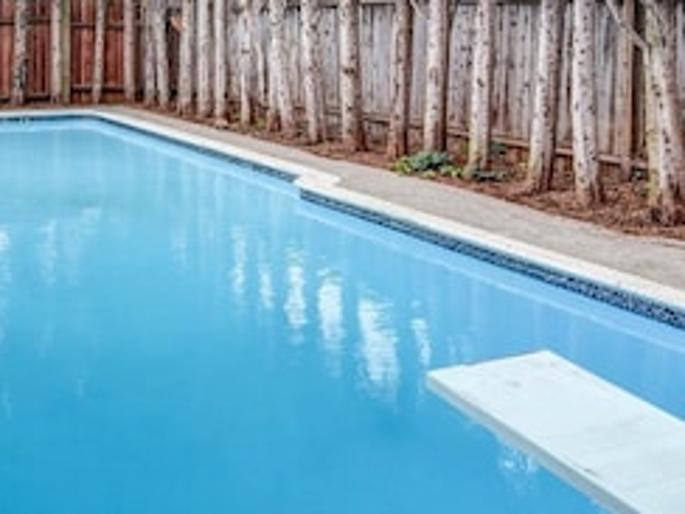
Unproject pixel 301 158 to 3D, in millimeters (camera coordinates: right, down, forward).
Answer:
(-428, -1015, 11674)

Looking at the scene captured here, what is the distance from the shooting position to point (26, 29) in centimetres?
1707

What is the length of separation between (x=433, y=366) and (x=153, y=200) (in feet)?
17.4

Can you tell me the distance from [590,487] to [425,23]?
9516 millimetres

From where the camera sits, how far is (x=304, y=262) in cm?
799

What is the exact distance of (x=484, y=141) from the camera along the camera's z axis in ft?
33.1

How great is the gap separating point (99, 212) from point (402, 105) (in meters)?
3.29

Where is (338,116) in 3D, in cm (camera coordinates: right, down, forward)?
(-6, -167, 1350)

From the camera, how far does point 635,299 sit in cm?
612

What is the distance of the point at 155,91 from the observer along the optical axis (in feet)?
56.1

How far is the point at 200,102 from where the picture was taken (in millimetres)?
15639

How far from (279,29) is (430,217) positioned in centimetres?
573

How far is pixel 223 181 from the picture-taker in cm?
1143

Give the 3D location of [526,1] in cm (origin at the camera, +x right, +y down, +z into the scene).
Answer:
(161, -226, 1012)

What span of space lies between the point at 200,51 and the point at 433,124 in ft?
18.7

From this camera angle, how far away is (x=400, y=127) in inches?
448

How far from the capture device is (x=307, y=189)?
32.3 ft

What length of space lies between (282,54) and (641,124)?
548 cm
